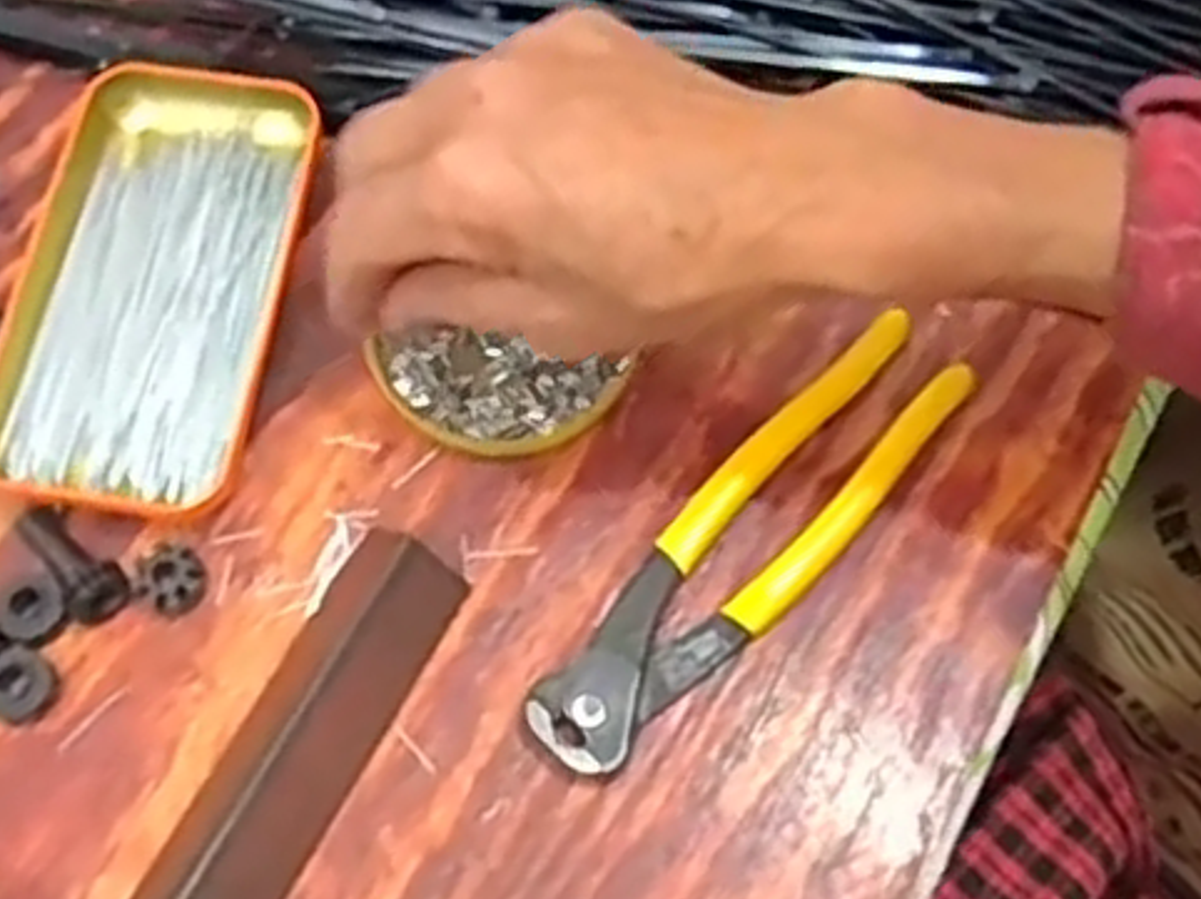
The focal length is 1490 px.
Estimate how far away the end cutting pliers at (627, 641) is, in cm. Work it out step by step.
Opposite edges: (559, 765), (964, 364)
Physical size across the line of sight ≈ 16.1 cm
Apparent size = √((964 − 559)² + (765 − 364)²) = 570 px
Depth = focal length × physical size / apparent size = 1490 × 16.1 / 570 = 42.1 cm
